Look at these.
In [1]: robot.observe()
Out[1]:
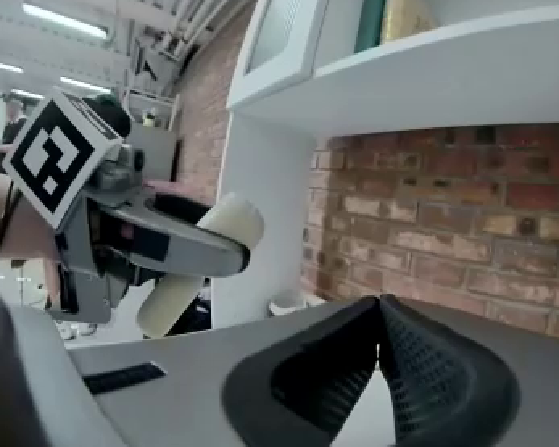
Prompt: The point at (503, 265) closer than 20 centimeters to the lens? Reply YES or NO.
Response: NO

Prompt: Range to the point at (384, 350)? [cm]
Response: Approximately 10 centimeters

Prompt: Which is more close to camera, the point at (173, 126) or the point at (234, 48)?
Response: The point at (234, 48)

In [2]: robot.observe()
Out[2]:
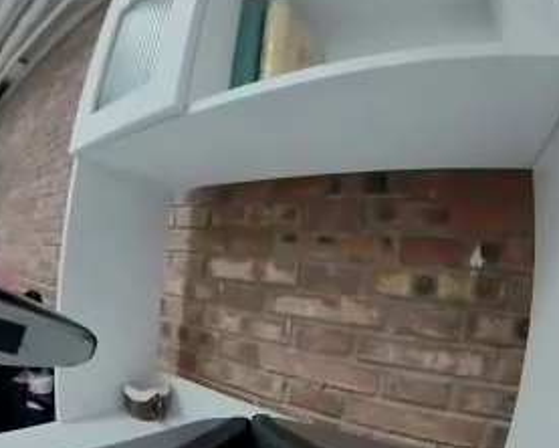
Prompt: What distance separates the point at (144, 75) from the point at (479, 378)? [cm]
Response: Approximately 72 centimeters

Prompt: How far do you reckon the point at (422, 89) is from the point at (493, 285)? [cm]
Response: Approximately 36 centimeters

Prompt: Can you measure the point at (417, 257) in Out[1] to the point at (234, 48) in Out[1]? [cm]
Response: Approximately 190 centimeters

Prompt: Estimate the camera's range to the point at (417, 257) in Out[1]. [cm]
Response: Approximately 49 centimeters

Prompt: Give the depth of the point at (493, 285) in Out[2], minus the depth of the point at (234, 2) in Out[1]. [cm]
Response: -121 centimeters

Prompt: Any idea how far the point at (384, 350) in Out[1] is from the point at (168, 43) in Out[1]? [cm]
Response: Approximately 376 centimeters

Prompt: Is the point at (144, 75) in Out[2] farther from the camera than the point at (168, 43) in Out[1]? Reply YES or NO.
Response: NO

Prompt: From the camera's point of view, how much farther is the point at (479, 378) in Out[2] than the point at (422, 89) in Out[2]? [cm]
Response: Approximately 14 centimeters

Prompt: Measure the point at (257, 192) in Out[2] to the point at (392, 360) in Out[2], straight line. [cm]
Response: Approximately 44 centimeters

